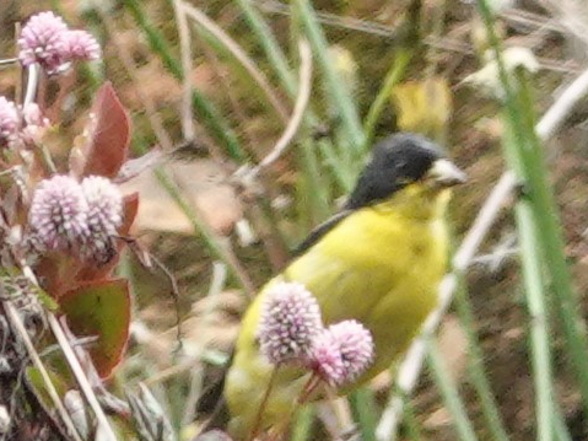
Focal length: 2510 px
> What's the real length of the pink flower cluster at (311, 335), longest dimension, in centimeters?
about 2.3 centimeters
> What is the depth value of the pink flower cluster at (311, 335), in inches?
about 18.7 inches
